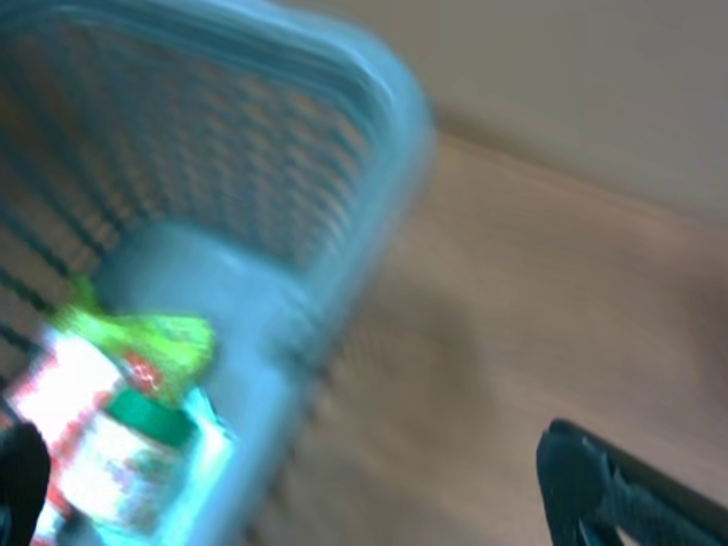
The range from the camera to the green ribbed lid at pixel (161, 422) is 0.350 m.
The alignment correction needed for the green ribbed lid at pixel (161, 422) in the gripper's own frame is 0.096 m to the left and 0.176 m down.
